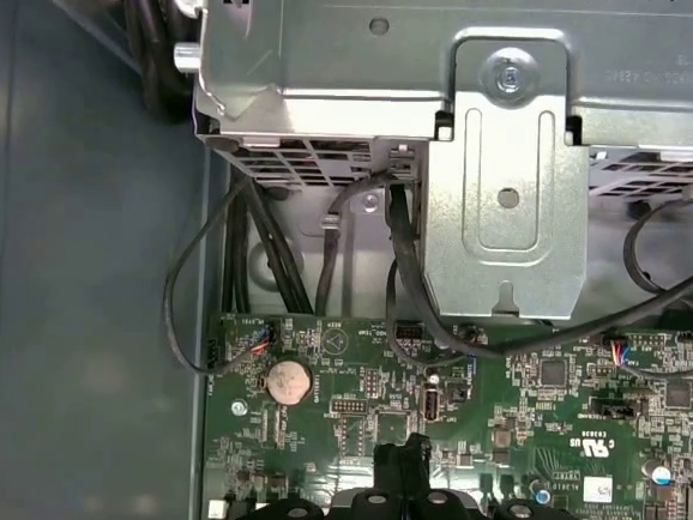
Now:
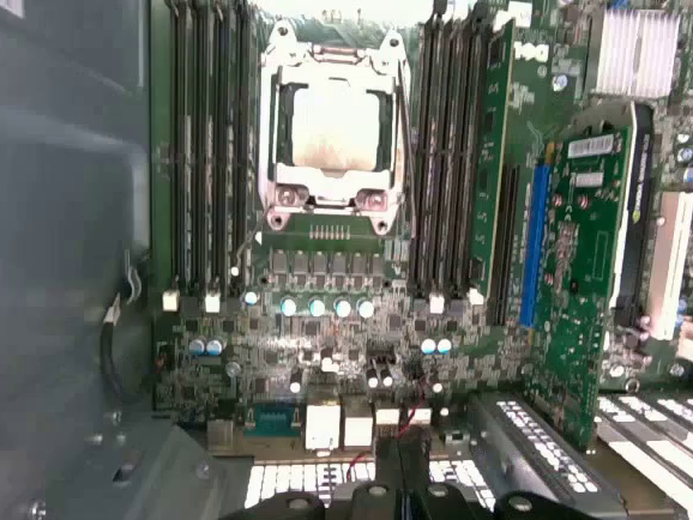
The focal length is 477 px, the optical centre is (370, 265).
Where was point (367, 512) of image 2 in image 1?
on the gripper
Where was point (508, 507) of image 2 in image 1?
on the gripper
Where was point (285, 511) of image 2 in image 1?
on the gripper
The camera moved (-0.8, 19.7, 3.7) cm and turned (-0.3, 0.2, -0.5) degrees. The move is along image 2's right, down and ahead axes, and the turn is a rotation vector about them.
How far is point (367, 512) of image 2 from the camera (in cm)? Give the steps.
In image 1: it moves with the camera, so can't triangulate
Estimated depth ≈ 9.3 cm
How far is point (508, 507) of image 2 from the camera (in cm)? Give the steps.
In image 1: it moves with the camera, so can't triangulate
Estimated depth ≈ 9.8 cm
